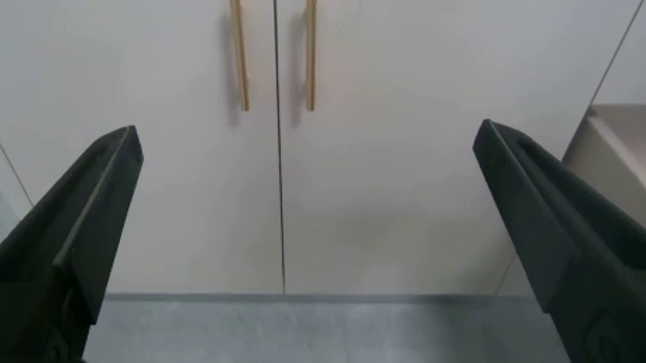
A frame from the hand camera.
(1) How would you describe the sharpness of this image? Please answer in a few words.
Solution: Somewhat soft and slightly blurred.
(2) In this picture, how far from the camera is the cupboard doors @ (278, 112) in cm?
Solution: ~56.5 cm.
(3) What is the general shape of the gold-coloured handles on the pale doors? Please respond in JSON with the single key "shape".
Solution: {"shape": "long, straight bar"}
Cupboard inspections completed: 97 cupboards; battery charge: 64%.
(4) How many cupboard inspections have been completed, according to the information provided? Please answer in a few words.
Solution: 97 cupboards.
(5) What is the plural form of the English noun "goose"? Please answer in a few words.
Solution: The plural is "geese".
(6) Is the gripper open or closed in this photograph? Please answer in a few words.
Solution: It is open.
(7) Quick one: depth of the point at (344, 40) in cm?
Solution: ~50.1 cm.
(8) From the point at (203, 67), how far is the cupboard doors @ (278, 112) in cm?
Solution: ~10.8 cm.
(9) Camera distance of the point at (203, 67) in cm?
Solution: ~51.1 cm.
